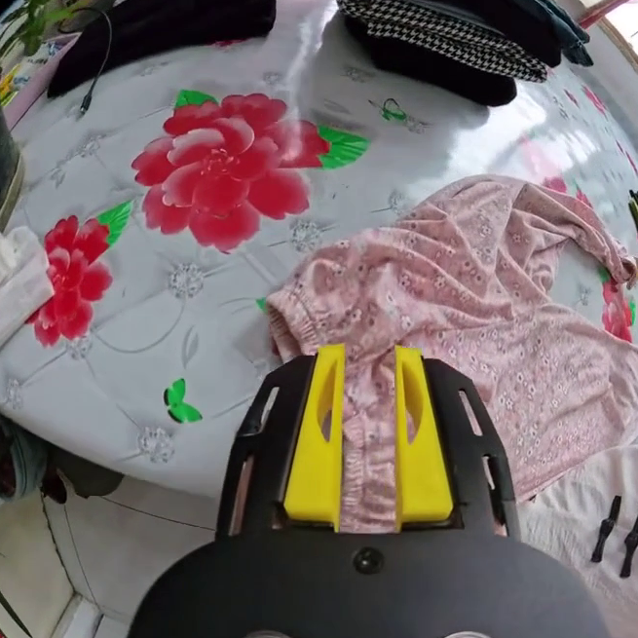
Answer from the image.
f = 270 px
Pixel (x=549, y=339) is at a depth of 319 millimeters.
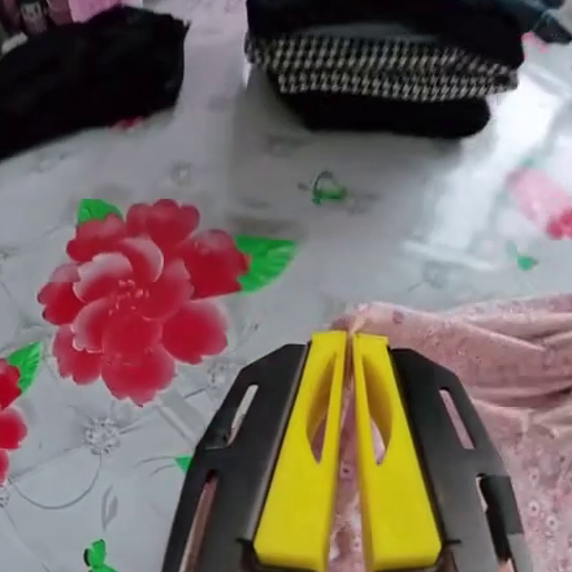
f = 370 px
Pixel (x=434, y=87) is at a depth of 415 millimeters.
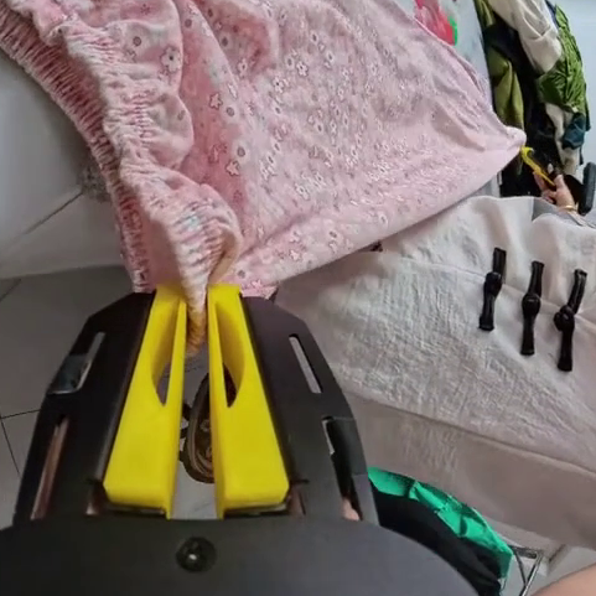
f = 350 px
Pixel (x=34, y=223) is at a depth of 165 millimeters.
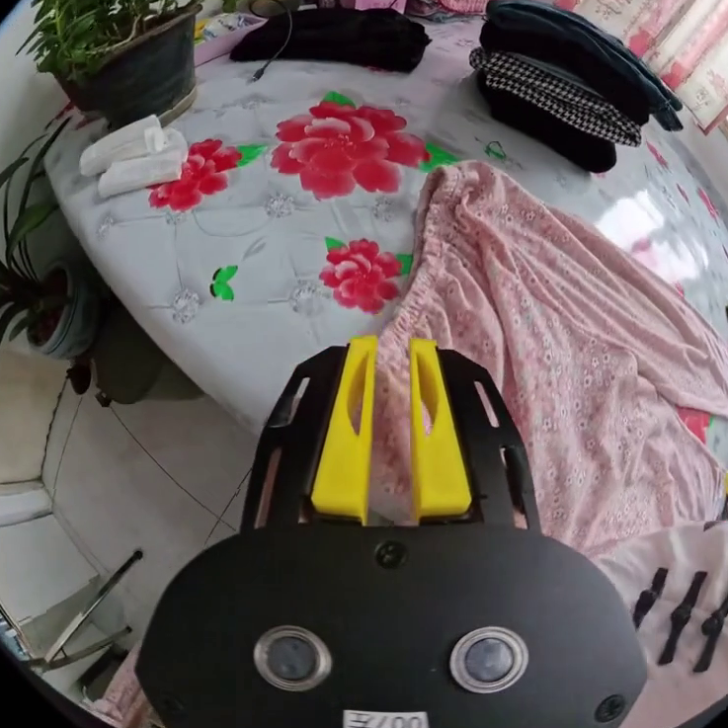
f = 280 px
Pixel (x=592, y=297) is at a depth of 303 millimeters.
